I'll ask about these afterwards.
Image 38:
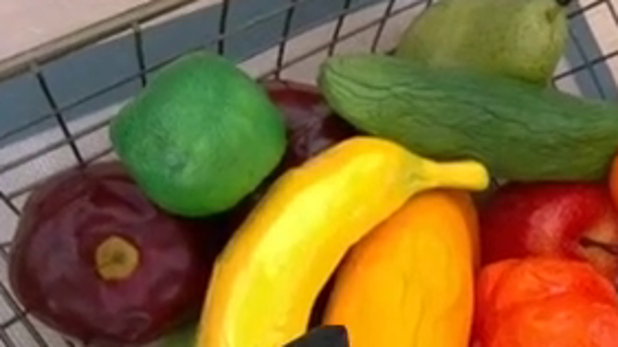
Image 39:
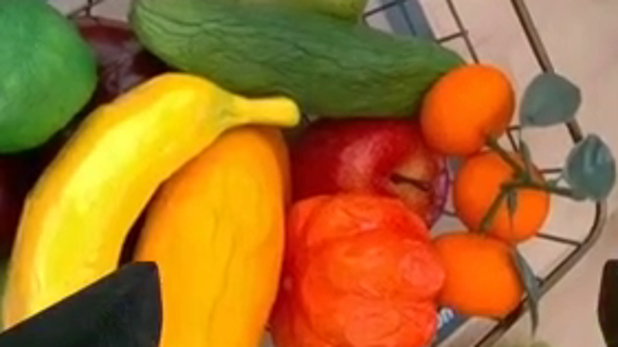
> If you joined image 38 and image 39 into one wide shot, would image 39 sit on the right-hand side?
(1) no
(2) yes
2
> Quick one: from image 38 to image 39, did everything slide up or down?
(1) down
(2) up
2
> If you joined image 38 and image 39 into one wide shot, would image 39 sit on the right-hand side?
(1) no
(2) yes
2
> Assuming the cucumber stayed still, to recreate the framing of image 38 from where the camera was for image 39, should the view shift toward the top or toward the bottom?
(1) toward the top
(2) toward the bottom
1
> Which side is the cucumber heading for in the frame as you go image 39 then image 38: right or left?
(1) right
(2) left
1
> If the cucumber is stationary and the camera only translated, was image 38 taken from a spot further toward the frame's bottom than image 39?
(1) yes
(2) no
2
